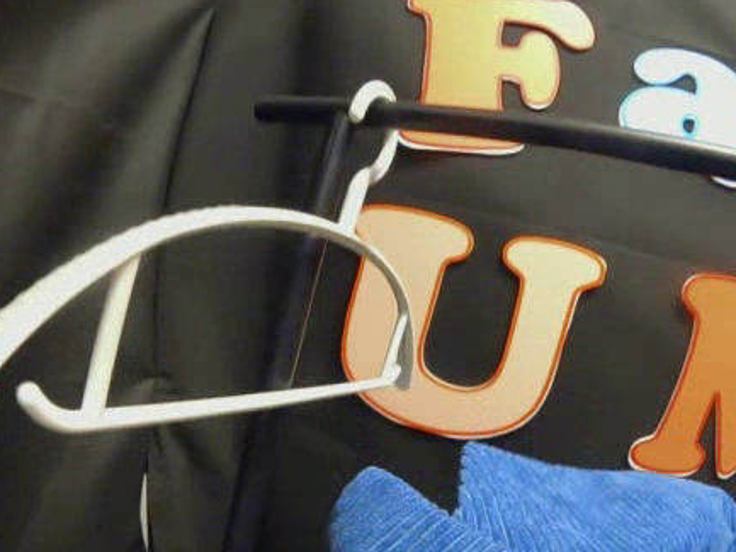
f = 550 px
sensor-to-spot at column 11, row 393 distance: 20.8 inches.
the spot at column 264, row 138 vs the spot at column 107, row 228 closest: The spot at column 107, row 228.
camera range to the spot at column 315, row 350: 30.5 inches.
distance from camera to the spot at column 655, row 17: 27.3 inches.
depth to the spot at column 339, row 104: 11.2 inches.
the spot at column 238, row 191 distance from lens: 31.4 inches.
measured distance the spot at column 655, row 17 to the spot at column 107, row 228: 35.7 inches.
